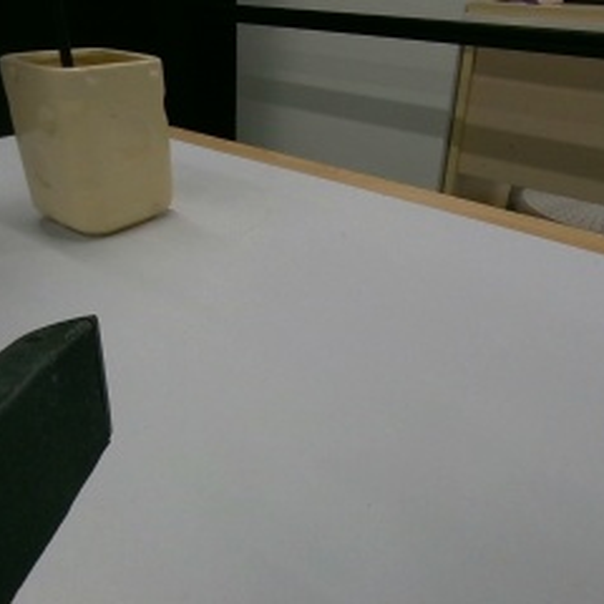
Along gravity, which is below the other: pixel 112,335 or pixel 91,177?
pixel 112,335
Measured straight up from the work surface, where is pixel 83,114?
83 mm
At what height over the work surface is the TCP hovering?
94 mm
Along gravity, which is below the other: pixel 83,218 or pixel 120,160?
pixel 83,218
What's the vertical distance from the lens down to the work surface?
156 mm
